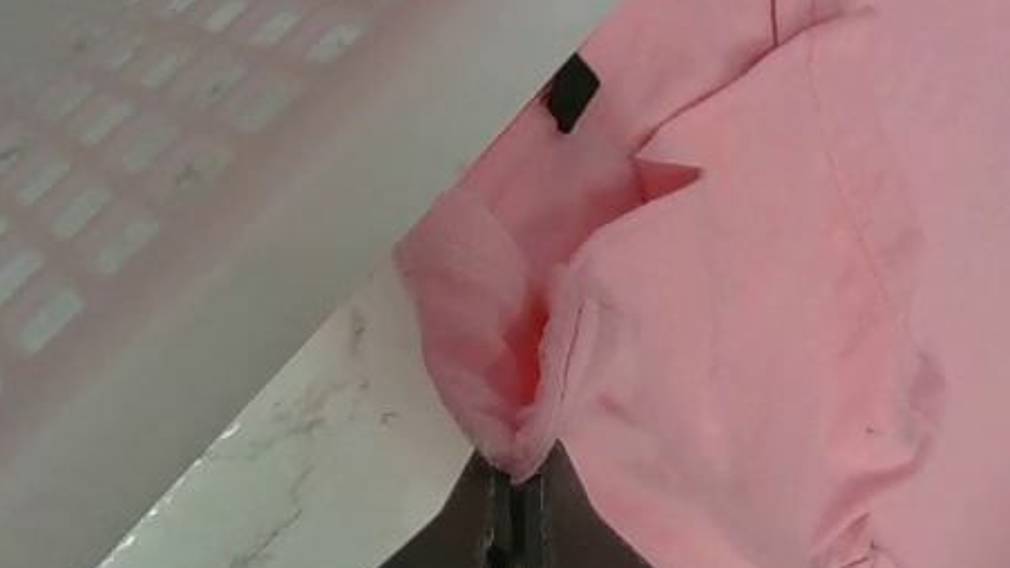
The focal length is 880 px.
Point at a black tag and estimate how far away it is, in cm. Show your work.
Pixel: (573, 90)
Endpoints: (554, 117), (588, 65)
Size in the image = sqrt((588 - 554)**2 + (117 - 65)**2) = 62 px
Real size ~ 1.6 cm
Distance from the camera = focal length * real size / size in the image = 880 * 1.6 / 62 = 22.7 cm
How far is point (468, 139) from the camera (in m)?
0.09
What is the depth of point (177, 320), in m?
0.08
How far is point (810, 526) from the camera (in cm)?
30.5
